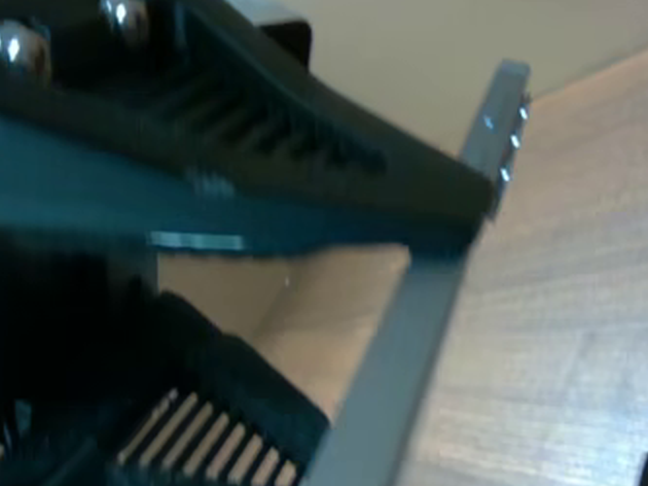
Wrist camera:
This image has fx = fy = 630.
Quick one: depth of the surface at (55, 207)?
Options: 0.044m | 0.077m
0.077m

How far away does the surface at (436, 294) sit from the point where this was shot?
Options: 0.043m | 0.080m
0.080m

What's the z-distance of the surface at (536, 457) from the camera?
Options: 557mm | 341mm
341mm

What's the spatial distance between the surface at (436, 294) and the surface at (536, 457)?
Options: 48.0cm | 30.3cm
30.3cm

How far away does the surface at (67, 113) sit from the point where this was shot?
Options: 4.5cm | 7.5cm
7.5cm

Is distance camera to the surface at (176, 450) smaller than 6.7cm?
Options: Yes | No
No

